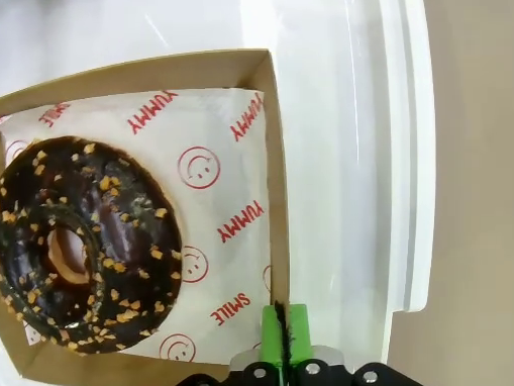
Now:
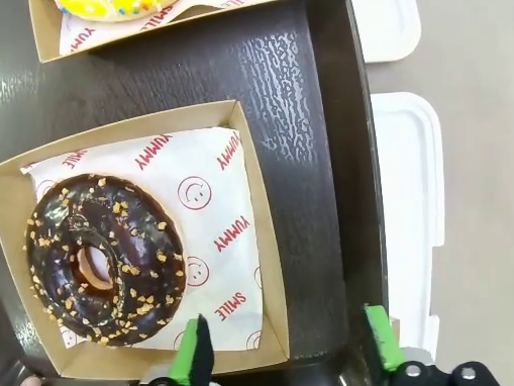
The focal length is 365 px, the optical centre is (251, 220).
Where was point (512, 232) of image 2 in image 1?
out of view
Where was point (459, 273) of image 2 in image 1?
[452, 352]
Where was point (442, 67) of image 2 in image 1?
out of view
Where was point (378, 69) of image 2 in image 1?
out of view
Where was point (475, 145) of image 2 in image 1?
[499, 60]
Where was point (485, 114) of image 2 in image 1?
out of view
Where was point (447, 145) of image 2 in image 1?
[434, 49]
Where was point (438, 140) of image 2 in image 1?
[407, 15]
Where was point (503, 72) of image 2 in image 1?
out of view
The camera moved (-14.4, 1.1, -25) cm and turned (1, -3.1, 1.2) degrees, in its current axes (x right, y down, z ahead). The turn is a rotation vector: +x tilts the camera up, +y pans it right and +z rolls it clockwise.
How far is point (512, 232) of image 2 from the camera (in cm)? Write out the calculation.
Same point in image 1: out of view, so can't triangulate
Estimated depth ≈ 41.9 cm
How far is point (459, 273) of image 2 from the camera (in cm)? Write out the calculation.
Same point in image 1: (452, 352)
Lens distortion: too large to triangulate
Estimated depth ≈ 43.3 cm
